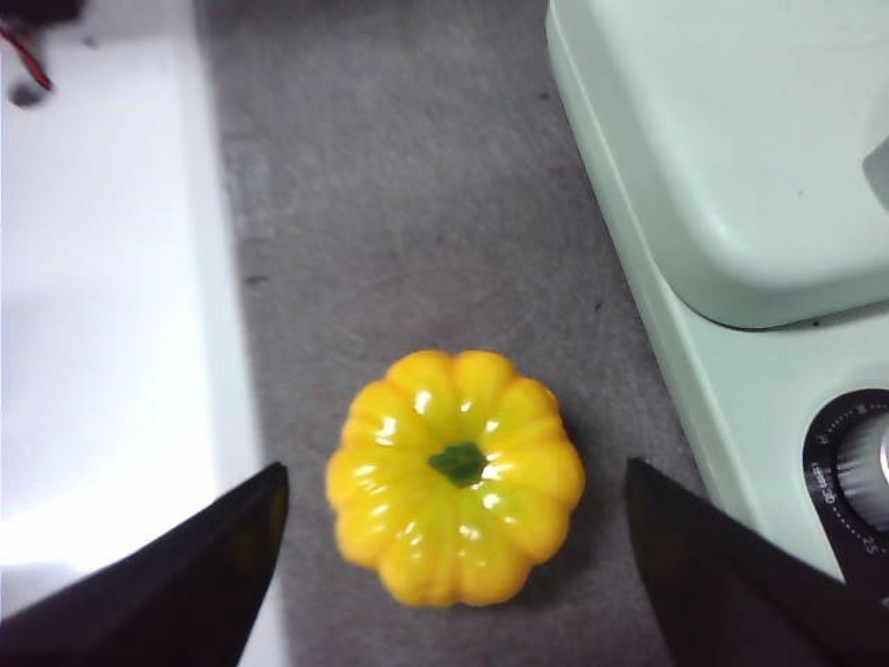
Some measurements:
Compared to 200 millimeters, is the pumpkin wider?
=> nope
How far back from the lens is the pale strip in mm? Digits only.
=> 252
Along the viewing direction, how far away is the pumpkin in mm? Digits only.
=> 182
